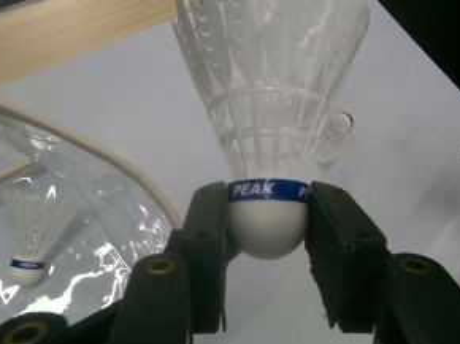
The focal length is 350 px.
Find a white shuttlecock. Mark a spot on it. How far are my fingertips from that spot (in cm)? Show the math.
Where the fingertips would meet: at (264, 212), depth ≈ 11.4 cm
White shuttlecock: at (40, 216), depth ≈ 29.8 cm
Ahead = object depth − fingertip depth = 29.8 − 11.4 = 18.4 cm
Right of the fingertips ≈ -17.9 cm
Down from the fingertips ≈ 1.5 cm
Distance = √(ahead² + right² + down²) = √(18.4² + (-17.9)² + 1.5²) = 25.7 cm
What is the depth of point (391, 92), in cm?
50.3
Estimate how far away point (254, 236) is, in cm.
9.6
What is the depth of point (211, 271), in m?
0.075
